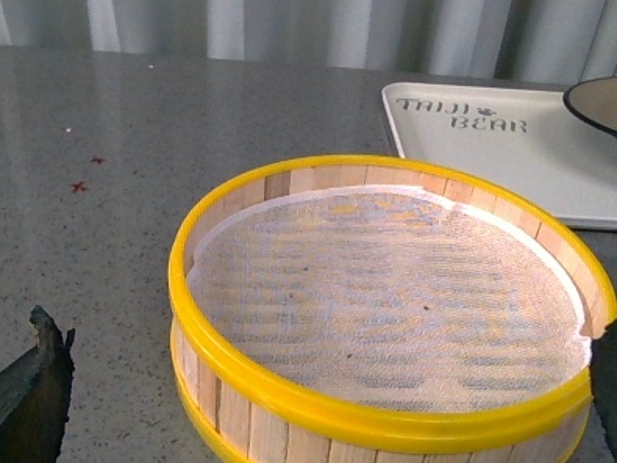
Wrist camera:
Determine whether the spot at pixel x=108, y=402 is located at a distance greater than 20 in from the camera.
No.
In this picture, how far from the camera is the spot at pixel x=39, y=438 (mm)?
It's roughly 84 mm from the lens.
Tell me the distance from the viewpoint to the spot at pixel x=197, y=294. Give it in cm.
The camera is 31.5 cm from the spot at pixel x=197, y=294.
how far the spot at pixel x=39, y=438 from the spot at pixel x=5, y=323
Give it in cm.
Just about 29.5 cm.
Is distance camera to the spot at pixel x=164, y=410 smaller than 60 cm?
Yes.
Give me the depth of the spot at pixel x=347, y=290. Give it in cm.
The camera is 35.7 cm from the spot at pixel x=347, y=290.
